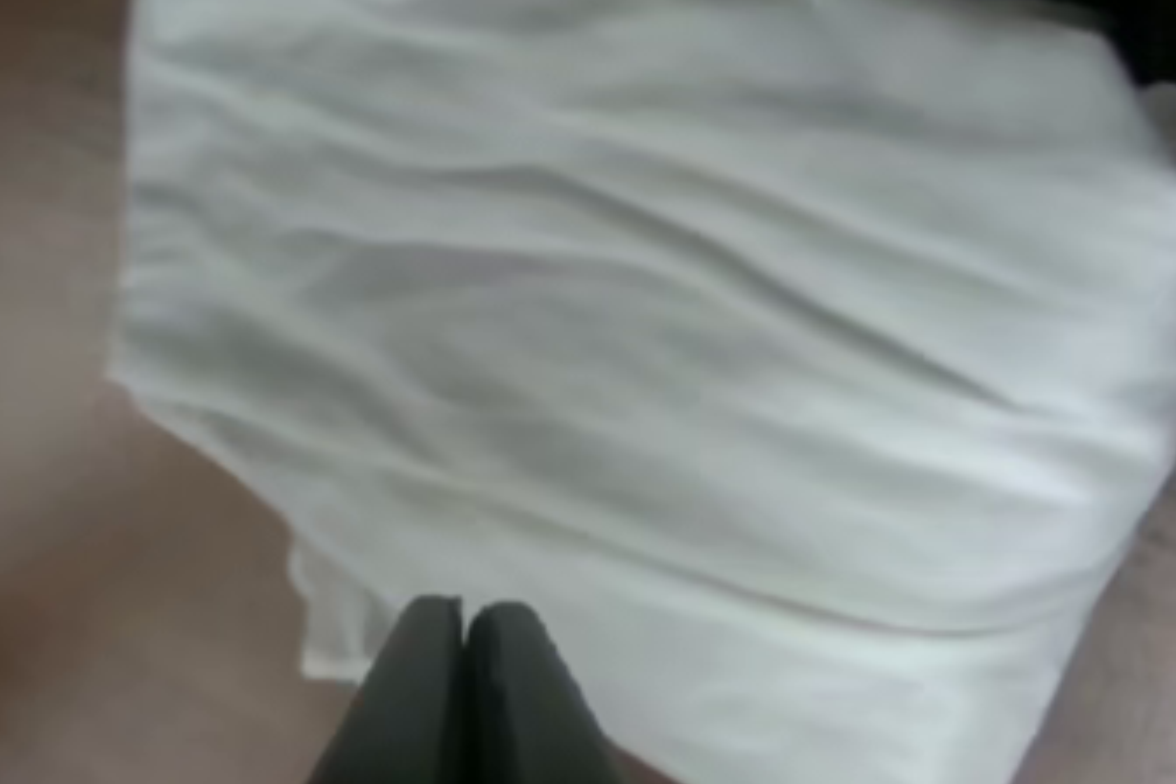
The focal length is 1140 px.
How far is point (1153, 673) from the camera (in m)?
0.227
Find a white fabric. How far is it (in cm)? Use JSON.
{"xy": [691, 257], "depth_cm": 18.4}
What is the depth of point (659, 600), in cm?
20.8
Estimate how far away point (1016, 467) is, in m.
0.167
